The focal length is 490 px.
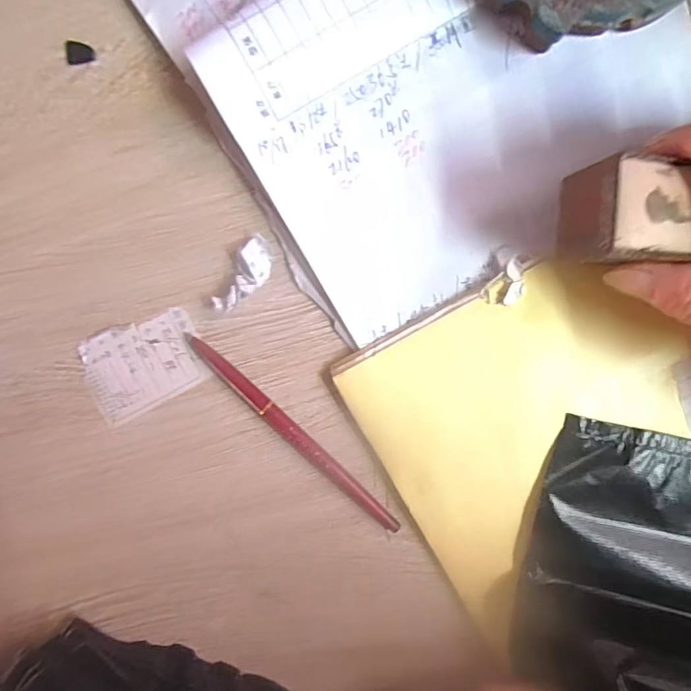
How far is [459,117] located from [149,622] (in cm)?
31.2

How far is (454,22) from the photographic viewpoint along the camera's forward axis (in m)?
0.222

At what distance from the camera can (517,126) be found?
22.3 cm

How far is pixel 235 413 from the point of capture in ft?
0.849

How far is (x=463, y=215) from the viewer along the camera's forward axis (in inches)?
9.11

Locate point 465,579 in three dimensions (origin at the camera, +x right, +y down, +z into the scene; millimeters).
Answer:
(62, 120, 253)

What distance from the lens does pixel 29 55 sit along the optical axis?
247 millimetres

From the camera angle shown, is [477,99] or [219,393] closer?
[477,99]

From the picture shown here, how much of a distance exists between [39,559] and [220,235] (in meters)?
0.215

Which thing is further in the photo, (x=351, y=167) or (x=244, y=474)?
(x=244, y=474)

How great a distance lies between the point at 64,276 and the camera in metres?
0.263

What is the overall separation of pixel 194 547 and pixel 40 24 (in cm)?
28.0

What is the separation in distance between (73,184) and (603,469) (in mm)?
301

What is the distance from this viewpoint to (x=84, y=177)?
0.831 ft

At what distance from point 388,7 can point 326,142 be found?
0.061 meters

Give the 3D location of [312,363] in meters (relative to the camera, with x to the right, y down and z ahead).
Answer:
(-0.017, 0.009, 0.252)

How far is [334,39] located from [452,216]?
0.092m

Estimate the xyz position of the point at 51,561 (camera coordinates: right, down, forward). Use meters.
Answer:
(-0.169, 0.124, 0.283)

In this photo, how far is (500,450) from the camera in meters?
0.238

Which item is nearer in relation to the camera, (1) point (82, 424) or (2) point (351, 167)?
(2) point (351, 167)

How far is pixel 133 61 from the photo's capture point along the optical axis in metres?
0.242
